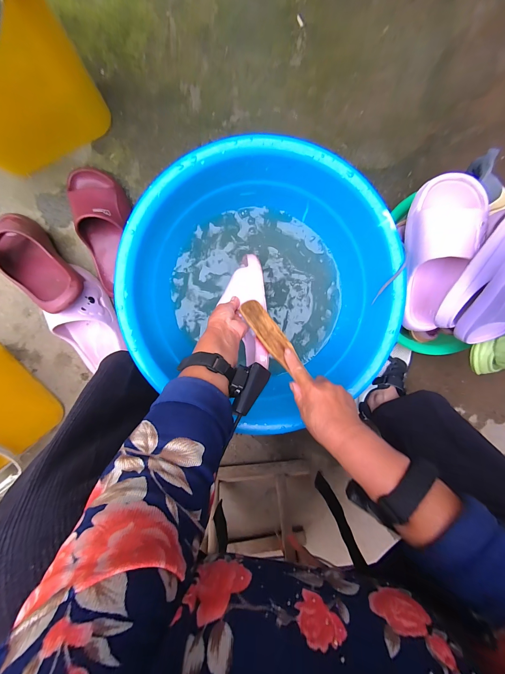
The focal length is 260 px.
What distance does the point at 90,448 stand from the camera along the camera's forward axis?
0.826 ft

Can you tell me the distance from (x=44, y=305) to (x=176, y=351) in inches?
9.30

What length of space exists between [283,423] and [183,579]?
0.28 meters

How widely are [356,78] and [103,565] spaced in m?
0.84

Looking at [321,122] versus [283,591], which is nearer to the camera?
[283,591]

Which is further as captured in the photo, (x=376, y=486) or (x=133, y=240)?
(x=133, y=240)

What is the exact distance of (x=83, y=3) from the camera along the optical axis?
0.48 m

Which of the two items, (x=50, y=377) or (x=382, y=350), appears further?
(x=50, y=377)

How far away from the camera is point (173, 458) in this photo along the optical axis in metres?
0.24

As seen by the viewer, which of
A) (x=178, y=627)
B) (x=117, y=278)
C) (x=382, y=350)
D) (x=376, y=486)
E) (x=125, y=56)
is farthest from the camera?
(x=125, y=56)

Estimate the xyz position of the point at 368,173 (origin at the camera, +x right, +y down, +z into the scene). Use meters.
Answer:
(0.260, -0.366, 0.571)

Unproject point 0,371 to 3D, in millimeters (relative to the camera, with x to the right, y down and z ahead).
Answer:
(-493, 67, 498)

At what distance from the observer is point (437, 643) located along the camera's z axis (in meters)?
0.17

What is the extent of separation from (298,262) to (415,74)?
18.82 inches

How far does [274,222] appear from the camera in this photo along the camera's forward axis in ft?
1.71

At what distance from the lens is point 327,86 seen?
1.748 ft

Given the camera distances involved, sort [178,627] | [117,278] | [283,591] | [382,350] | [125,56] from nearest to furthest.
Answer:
[178,627], [283,591], [117,278], [382,350], [125,56]

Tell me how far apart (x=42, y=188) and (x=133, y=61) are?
1.009ft

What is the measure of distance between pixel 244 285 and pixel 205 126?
34.9cm

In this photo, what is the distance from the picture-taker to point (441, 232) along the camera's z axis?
39.4 centimetres

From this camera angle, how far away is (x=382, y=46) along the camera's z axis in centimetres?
53.4

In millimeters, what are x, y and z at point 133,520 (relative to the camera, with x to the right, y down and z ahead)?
(-85, 131, 182)

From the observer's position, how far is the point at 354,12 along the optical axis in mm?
519
